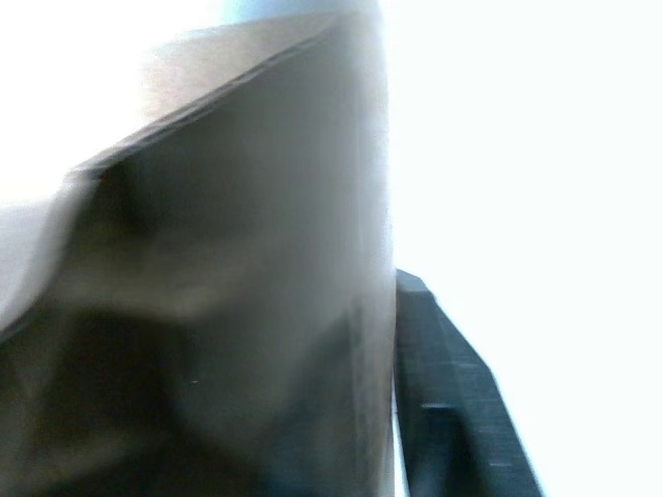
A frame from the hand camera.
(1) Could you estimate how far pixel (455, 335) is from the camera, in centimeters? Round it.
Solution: 7 centimeters.
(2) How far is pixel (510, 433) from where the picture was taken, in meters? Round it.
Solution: It's roughly 0.06 meters from the lens.
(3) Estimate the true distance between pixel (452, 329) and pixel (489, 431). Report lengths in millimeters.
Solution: It comes to 16 millimeters.
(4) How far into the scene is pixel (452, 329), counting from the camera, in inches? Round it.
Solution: Approximately 3 inches.
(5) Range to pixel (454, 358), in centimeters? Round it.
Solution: 7 centimeters or so.
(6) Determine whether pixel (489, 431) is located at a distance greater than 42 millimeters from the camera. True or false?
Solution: True.
